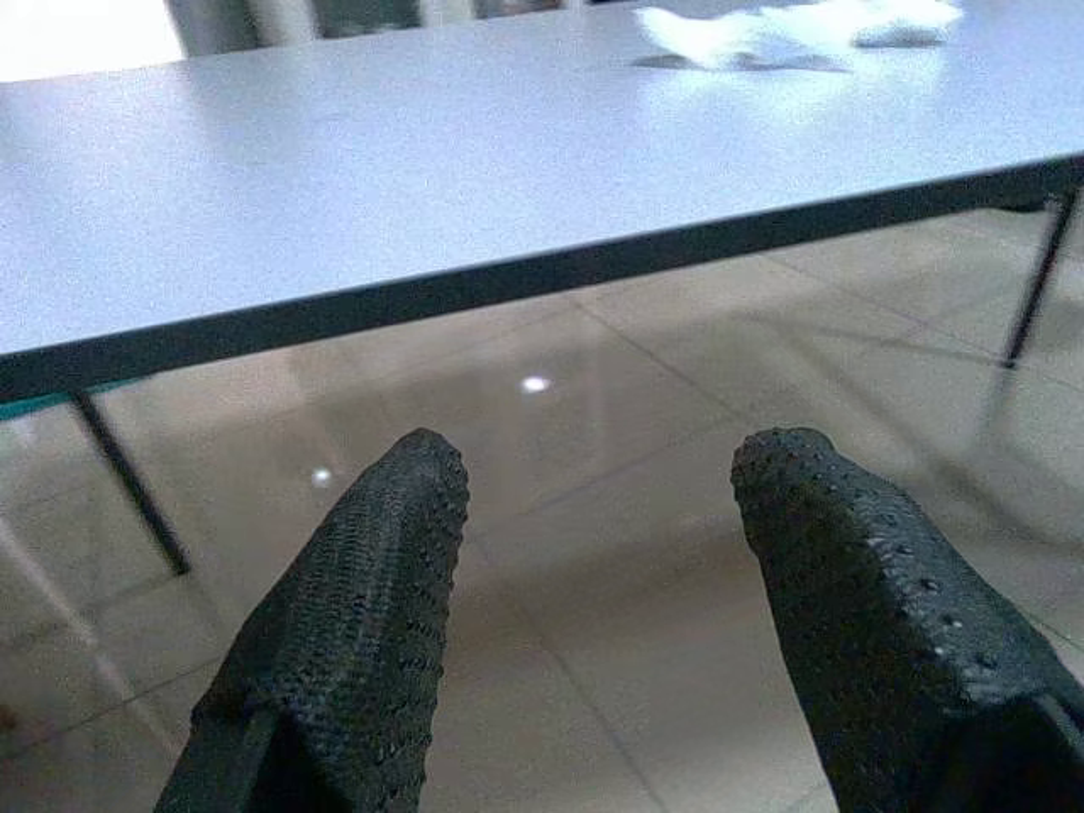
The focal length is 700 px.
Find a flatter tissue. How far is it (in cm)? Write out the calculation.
Location: (815, 34)
Opposite edges: (646, 34), (947, 34)
Size in the image = 947 − 646 = 301 px
True size ≈ 19.7 cm
Distance from the camera = focal length × true size / size in the image = 700 × 19.7 / 301 = 45.8 cm
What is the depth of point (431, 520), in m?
0.083
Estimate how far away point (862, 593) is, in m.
0.068
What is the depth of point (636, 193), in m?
0.284
